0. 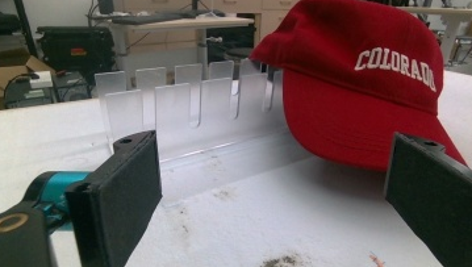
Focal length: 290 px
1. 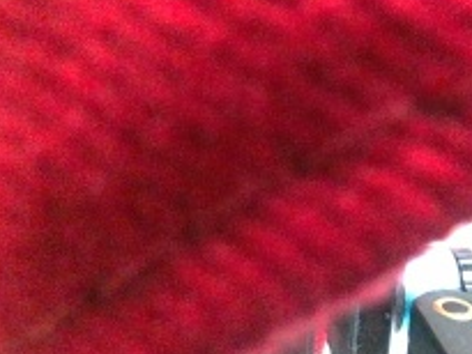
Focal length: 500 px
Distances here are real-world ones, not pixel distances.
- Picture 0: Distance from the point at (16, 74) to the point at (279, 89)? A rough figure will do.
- Looks like 92 in.
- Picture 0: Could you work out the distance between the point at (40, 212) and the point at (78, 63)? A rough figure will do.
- My estimate is 113 in.
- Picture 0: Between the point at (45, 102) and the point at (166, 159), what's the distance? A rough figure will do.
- Approximately 52 in.
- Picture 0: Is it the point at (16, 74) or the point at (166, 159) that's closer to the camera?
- The point at (166, 159) is nearer the lens.
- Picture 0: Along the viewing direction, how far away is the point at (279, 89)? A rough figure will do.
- 11 in.
